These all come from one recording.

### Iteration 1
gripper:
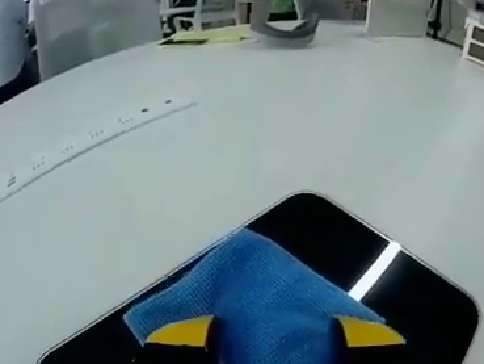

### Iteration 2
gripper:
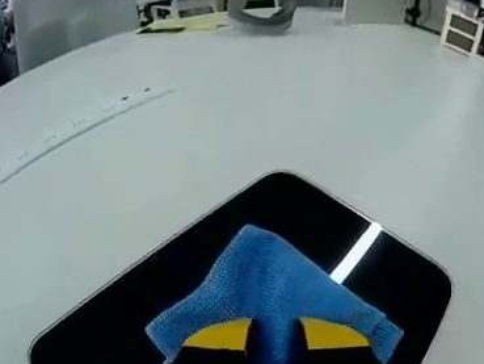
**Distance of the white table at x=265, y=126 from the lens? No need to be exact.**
about 274 millimetres

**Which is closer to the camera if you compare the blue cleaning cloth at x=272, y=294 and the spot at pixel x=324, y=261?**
the blue cleaning cloth at x=272, y=294

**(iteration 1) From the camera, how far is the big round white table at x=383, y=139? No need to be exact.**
about 267 millimetres

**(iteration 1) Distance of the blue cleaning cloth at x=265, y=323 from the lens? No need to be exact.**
about 109 millimetres

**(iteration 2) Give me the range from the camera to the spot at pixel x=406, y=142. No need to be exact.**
about 259 millimetres

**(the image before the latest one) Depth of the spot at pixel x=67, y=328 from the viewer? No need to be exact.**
about 127 millimetres

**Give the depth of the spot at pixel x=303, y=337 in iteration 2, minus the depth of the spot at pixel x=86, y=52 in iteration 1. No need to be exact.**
-671 millimetres

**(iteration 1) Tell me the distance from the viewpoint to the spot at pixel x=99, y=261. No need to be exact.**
about 167 millimetres

